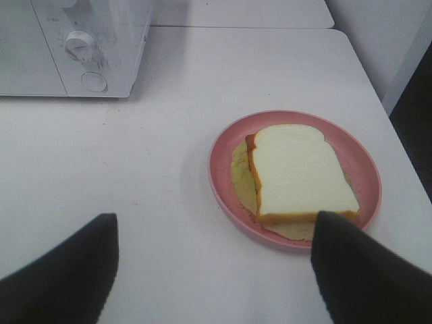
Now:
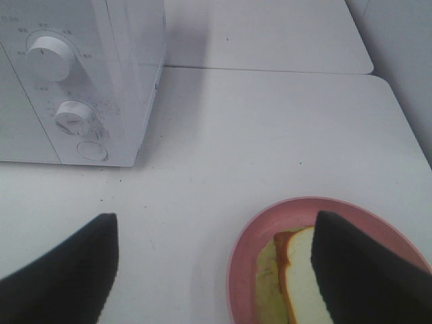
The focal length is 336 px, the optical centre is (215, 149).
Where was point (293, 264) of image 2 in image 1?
[259, 147]
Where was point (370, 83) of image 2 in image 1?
[331, 35]
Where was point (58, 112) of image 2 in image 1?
[67, 39]
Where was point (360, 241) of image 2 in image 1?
on the gripper
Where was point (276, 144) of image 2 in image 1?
[249, 81]
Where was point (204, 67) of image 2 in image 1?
[186, 25]
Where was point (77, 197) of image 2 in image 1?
[83, 122]
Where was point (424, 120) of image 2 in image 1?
[374, 59]
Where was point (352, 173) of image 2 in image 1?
[312, 100]
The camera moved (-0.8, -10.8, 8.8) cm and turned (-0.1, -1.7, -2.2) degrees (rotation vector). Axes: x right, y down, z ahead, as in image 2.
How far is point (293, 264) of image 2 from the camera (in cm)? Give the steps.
Match in image 1: (259, 147)
Lens distortion: small
Corrected for the turn = (259, 147) rotated by (0.1, 1.7, 2.2) degrees = (269, 148)
Shift in y = 148 − 264 = -116 px
Pixels from centre = 148 − 149 = -1 px
Depth = (focal length × move down − pixels from centre × move ahead) ÷ shift = (336 × (-10.8) − (-1) × 8.8) ÷ (-116) = (-3628.8 − (-8.8)) ÷ (-116) = -3620 ÷ (-116) = 31.2 cm
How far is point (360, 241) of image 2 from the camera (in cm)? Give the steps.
Match in image 1: it moves with the camera, so can't triangulate
Depth by eye ≈ 9.4 cm
